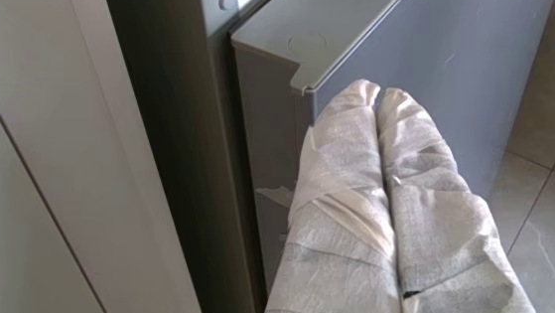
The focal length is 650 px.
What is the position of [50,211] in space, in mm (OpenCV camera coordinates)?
(-112, 27, 329)

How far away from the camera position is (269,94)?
344 mm

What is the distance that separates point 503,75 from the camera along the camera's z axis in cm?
77.2

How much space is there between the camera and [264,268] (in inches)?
20.89

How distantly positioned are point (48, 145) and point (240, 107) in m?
0.121

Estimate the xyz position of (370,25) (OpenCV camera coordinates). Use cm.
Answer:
(5.0, -7.0, 34.3)

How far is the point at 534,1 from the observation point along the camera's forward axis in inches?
29.53

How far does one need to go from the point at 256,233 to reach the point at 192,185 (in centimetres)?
7.3

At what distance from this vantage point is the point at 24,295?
33.8 cm

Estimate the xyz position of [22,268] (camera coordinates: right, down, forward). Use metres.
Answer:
(-0.124, 0.055, 0.327)

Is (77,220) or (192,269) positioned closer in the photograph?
(77,220)

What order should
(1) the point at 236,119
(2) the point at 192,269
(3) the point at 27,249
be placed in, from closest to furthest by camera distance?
(3) the point at 27,249, (1) the point at 236,119, (2) the point at 192,269

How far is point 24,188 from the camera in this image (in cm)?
30.4

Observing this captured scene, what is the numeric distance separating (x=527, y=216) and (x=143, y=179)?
40.23 inches

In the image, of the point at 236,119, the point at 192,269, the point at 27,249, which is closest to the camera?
the point at 27,249

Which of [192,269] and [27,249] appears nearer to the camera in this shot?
[27,249]

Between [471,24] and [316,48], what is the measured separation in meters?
0.250

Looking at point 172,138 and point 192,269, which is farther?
point 192,269

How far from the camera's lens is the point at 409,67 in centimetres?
42.7

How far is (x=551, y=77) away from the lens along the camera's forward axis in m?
1.480

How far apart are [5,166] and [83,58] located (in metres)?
0.058

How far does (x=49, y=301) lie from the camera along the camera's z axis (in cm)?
35.8

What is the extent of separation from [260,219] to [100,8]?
207mm
